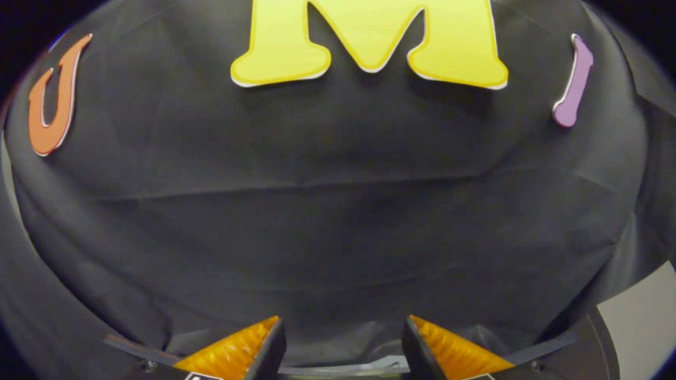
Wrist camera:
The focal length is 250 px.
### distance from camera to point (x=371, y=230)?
About 43.3 centimetres from the camera.

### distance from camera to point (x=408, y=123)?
About 33.3 centimetres from the camera.

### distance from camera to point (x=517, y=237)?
About 48.2 centimetres from the camera.

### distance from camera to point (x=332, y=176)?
About 37.0 centimetres from the camera.

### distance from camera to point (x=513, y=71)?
About 27.6 centimetres from the camera.

